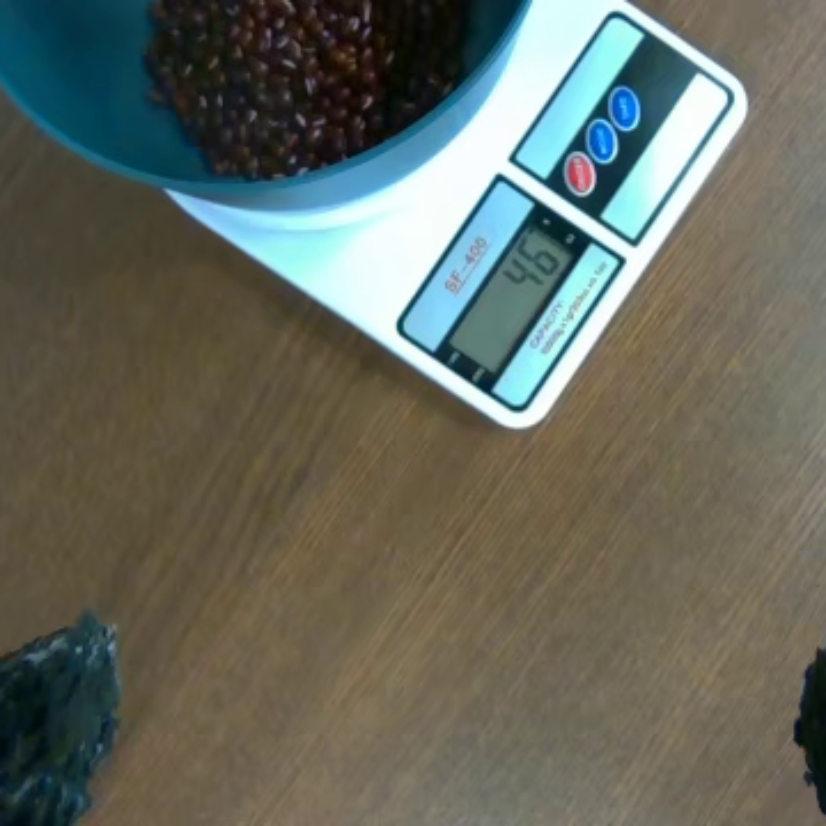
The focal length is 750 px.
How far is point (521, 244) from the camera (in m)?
0.269
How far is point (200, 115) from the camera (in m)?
0.255
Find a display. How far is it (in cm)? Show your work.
Position in the image: (540, 260)
Endpoints: (470, 359), (552, 239)
Span in pixels = sqrt((552 - 470)**2 + (359 - 239)**2) = 145 px
Real span ~ 5.2 cm
Distance from the camera = focal length * real span / span in pixels = 750 * 5.2 / 145 = 26.9 cm
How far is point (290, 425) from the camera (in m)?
0.290
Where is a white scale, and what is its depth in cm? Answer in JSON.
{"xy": [482, 262], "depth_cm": 26.8}
